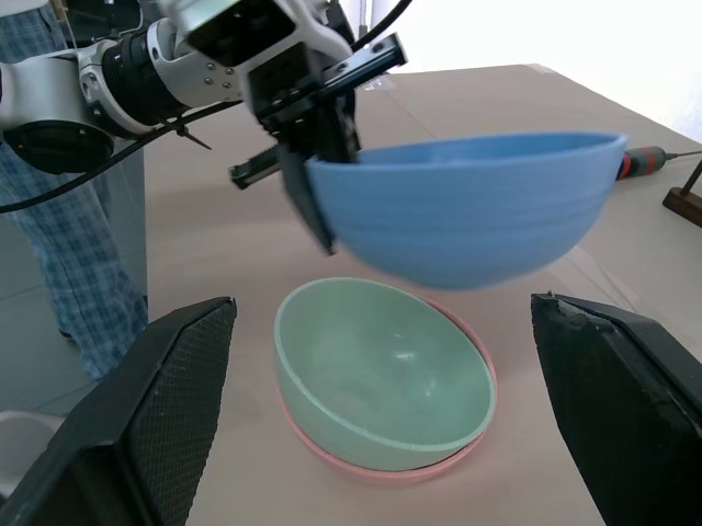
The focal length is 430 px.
From the viewpoint of this photo, the point at (625, 121) is 0.69 metres away.
From the viewpoint of this photo, the point at (378, 247) is 0.18 metres away.
From the viewpoint of this photo, the point at (556, 248) is 0.17 metres away.
From the viewpoint of this photo, the point at (342, 309) is 0.30 metres away.
From the viewpoint of this photo, the point at (91, 346) is 0.98 metres away.
From the viewpoint of this photo, the point at (76, 52) is 0.30 metres away.
